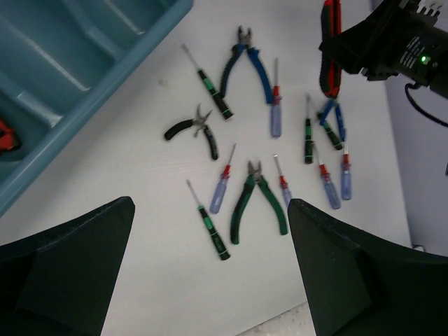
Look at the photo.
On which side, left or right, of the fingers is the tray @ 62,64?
Left

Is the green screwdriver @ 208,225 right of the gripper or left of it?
Left

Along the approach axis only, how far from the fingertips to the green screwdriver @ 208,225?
Approx. 134 mm

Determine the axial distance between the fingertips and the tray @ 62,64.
Approx. 260 mm

